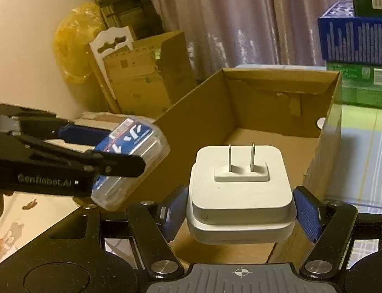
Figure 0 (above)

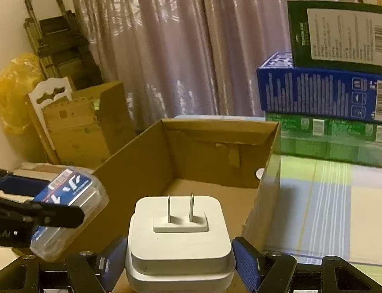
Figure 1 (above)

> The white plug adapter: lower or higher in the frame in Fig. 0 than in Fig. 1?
higher
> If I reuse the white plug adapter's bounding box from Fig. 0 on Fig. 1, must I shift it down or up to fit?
down
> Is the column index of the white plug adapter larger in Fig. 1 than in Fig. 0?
no
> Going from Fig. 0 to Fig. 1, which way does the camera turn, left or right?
right
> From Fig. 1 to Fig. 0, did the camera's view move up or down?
down
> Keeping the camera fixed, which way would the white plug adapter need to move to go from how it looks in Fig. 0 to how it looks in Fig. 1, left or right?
left
